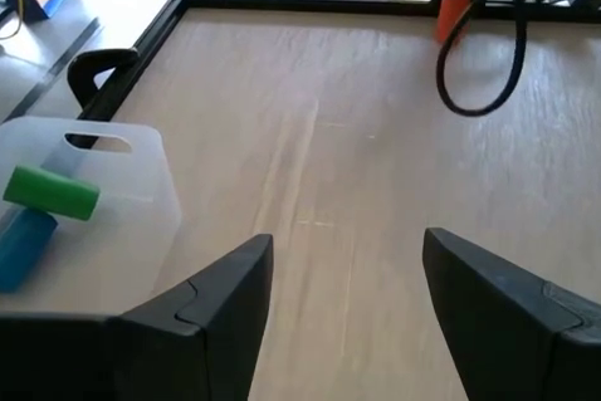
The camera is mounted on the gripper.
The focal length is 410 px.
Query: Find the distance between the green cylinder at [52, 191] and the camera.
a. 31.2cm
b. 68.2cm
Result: a
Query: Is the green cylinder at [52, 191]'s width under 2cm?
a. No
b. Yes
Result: a
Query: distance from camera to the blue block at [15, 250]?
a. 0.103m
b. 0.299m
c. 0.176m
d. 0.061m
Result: b
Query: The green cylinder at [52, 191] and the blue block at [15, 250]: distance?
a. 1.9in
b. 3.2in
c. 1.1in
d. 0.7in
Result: a
